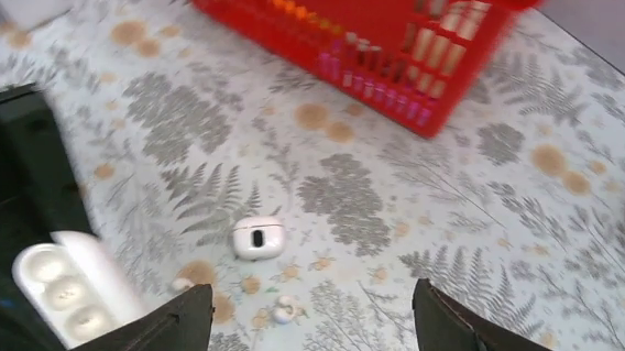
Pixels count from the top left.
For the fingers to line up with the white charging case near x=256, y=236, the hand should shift 61 millimeters to the left.
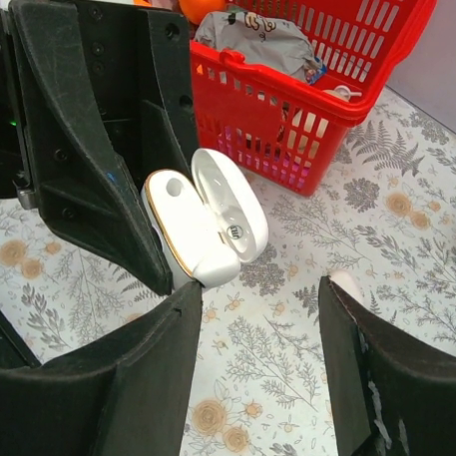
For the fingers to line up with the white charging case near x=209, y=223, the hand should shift 22 millimeters to the left.
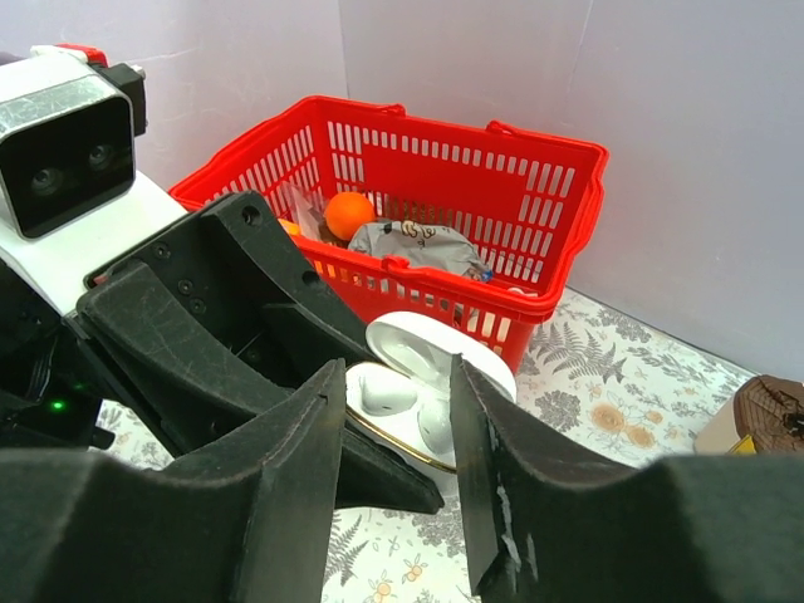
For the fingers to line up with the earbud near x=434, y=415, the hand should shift 11 millimeters to the right.
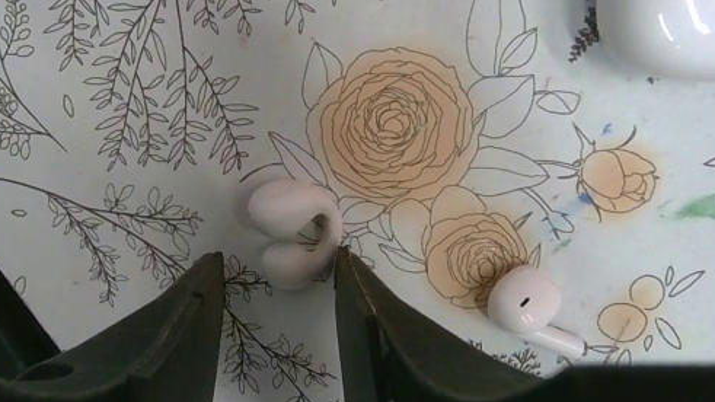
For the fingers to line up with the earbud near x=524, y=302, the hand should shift 60 millimeters to the right.
